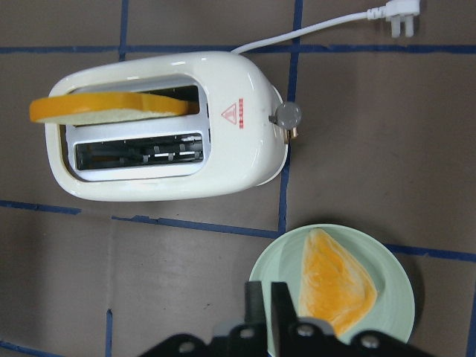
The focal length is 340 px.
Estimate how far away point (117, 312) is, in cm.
51.3
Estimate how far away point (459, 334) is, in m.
0.411
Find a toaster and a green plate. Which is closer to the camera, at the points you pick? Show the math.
Toaster: pixel (242, 160), depth ≈ 29.5 cm
Green plate: pixel (396, 269), depth ≈ 40.8 cm
Compare the depths: 29.5 < 40.8
Answer: toaster
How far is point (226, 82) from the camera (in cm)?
29.1
